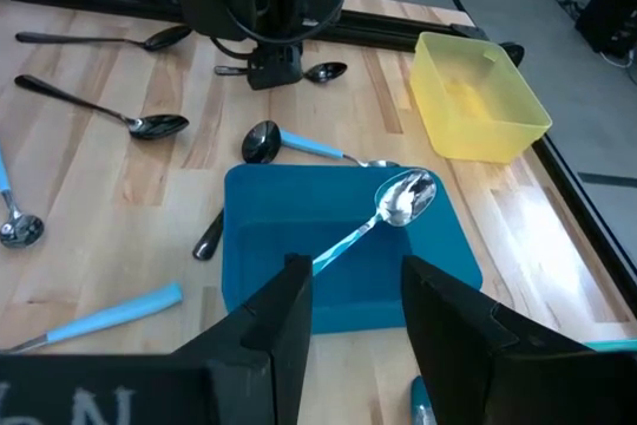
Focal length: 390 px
Relative to the light blue handle at x=164, y=296, is steering to the right a move toward or away from it?
Answer:
away from
In the camera's view, shifting the gripper which way, right or left, would widen the sideways gap to the light blue handle at x=164, y=296?
Answer:
right
